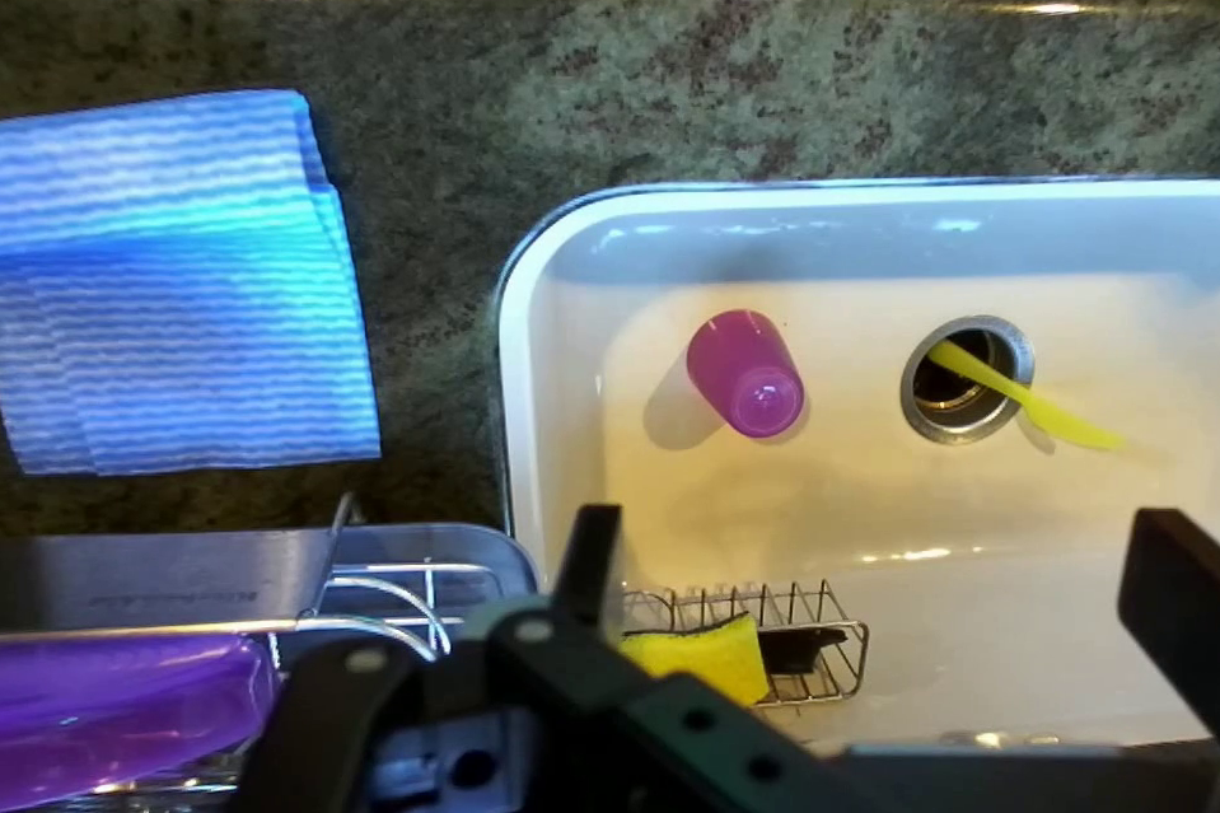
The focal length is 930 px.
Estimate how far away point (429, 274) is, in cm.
43.5
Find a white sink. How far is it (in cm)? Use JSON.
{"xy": [866, 490], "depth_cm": 78.6}
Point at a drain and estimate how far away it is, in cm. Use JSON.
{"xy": [942, 409], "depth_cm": 77.5}
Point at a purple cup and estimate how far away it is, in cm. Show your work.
Position in the image: (739, 363)
Opposite edges: (703, 399), (789, 352)
Apparent size = sqrt((789 - 703)^2 + (399 - 352)^2) = 98 px
True size: about 7.2 cm
Depth = focal length * true size / apparent size = 930 * 7.2 / 98 = 68.3 cm
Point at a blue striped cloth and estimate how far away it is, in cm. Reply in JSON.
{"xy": [168, 323], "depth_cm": 41.8}
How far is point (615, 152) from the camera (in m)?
0.423
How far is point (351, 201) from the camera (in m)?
0.413
